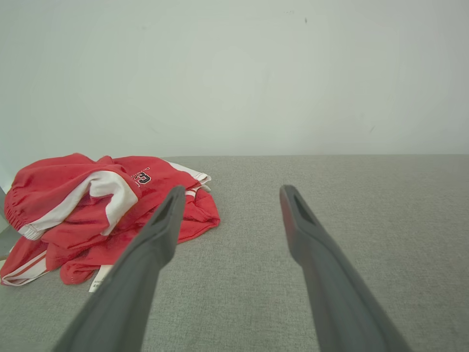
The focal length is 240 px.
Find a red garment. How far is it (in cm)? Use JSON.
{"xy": [87, 215], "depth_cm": 26.1}
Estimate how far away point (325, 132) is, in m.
0.605
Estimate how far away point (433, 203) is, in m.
0.317
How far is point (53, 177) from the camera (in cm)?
28.0
